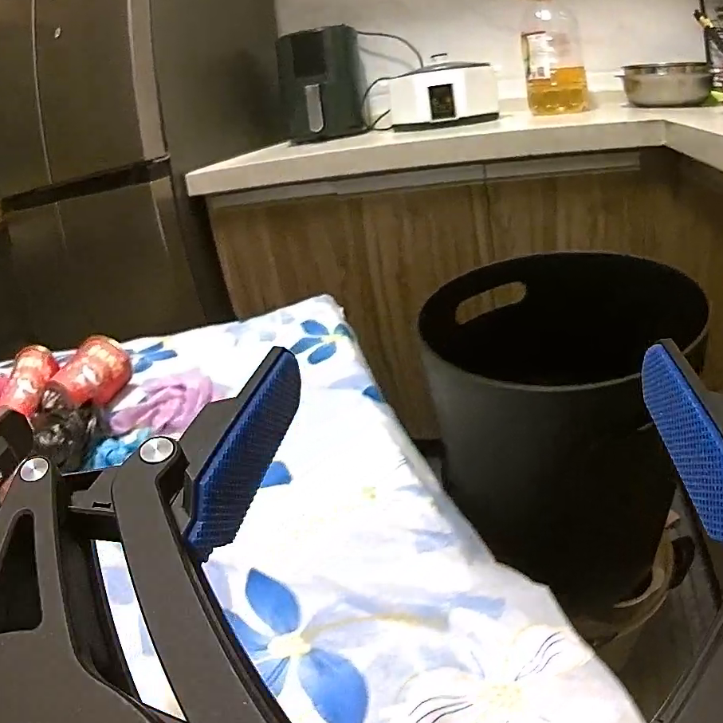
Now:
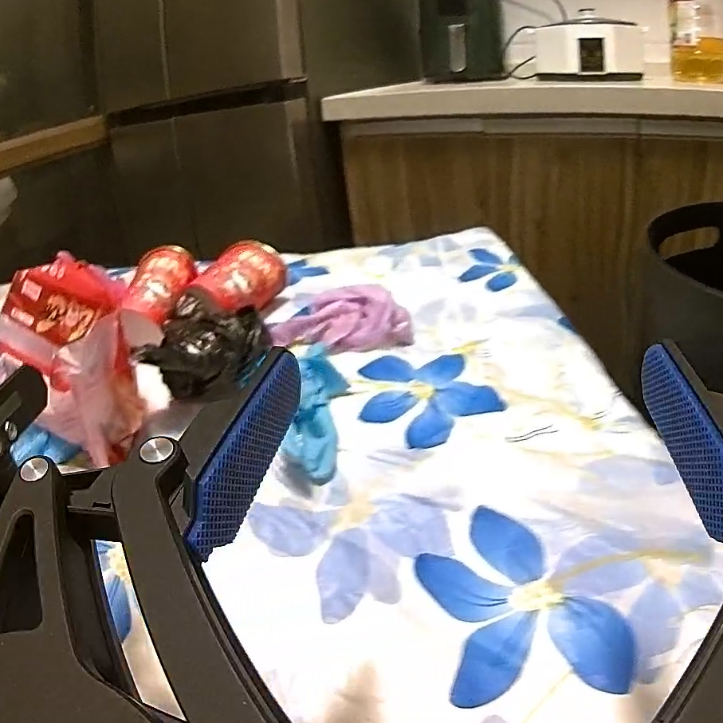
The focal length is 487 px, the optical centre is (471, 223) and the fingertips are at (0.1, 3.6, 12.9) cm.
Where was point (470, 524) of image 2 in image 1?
[246, 585]
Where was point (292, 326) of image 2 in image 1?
[131, 413]
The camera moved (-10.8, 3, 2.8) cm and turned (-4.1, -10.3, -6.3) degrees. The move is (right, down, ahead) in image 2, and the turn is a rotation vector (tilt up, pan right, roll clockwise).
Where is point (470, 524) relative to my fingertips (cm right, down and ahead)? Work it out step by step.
Match in image 1: (246, 585)
Lens distortion: too large to triangulate
Estimated depth ≈ 20.0 cm
Right of the camera ≈ 0.0 cm
Down from the camera ≈ 14.4 cm
Offset = (right, down, depth) - fingertips = (0.0, 14.4, 20.0) - (0.1, 3.6, 12.9) = (-0.1, 10.8, 7.1) cm
Between the fingers? no
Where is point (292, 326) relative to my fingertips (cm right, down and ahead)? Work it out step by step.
Match in image 1: (131, 413)
Lens distortion: too large to triangulate
Estimated depth ≈ 35.0 cm
Right of the camera ≈ -13.8 cm
Down from the camera ≈ 7.9 cm
Offset = (right, down, depth) - fingertips = (-13.8, 7.9, 35.0) - (0.1, 3.6, 12.9) = (-13.9, 4.3, 22.1) cm
Between the fingers? no
